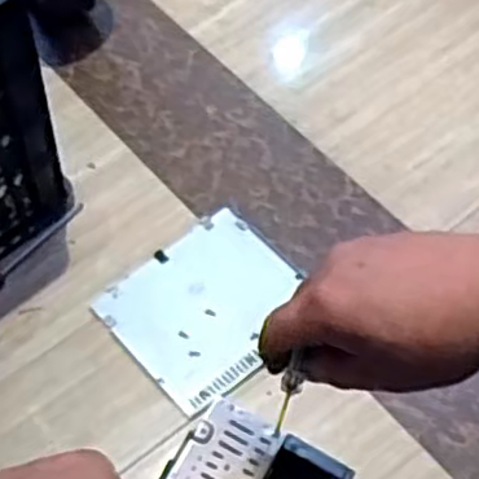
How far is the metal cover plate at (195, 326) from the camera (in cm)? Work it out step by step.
Edge pixels: (138, 366), (272, 249)
True size: about 16.9 cm
Size in the image = sqrt((272 - 138)^2 + (366 - 249)^2) = 178 px
Focal length: about 830 px
Depth = focal length * true size / size in the image = 830 * 16.9 / 178 = 78.8 cm
